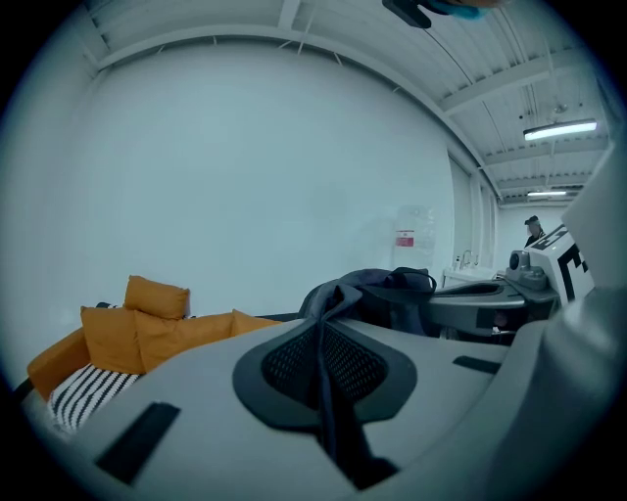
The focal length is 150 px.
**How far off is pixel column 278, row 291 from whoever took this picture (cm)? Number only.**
78.0

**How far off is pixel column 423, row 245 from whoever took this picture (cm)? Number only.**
77.4

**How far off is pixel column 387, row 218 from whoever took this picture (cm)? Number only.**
100.3

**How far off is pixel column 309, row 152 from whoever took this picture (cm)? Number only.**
79.2

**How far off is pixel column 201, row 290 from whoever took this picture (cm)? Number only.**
64.1

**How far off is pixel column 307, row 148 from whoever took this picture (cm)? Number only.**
78.6

